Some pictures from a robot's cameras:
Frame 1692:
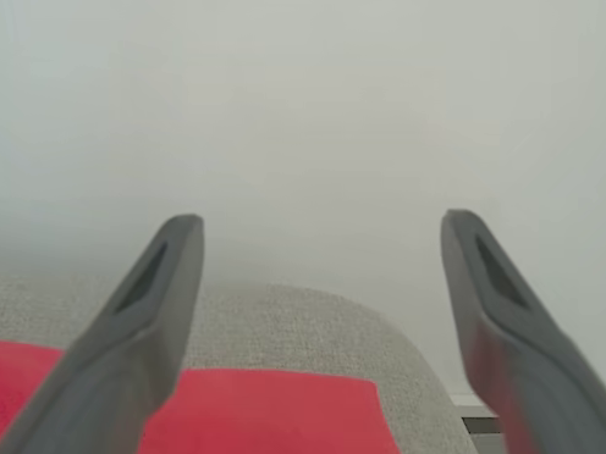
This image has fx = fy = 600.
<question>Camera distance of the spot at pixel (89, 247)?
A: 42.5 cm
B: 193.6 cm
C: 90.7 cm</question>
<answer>A</answer>
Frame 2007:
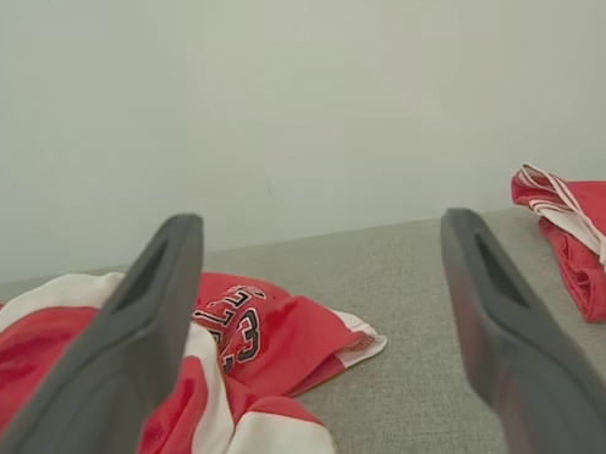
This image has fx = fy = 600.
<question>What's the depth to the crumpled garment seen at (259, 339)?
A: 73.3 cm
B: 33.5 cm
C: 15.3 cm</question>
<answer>B</answer>
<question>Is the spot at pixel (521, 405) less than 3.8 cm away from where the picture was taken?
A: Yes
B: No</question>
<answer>B</answer>
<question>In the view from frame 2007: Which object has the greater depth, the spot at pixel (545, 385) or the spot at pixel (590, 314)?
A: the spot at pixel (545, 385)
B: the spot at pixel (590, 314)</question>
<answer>B</answer>
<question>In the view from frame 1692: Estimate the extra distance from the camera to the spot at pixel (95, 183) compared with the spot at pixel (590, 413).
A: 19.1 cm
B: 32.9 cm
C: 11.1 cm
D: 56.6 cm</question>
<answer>B</answer>
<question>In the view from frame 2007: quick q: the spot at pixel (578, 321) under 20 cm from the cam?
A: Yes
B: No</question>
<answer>B</answer>
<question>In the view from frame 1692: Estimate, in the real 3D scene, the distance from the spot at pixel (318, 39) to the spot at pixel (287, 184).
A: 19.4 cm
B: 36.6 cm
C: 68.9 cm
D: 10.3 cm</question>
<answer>D</answer>
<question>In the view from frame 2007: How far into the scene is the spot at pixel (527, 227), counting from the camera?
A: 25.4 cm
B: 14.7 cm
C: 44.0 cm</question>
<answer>C</answer>
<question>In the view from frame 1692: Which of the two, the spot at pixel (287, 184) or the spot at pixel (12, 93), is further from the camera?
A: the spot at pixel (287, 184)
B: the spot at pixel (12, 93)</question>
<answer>A</answer>
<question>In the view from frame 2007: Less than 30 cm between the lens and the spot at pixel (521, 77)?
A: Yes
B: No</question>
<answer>B</answer>
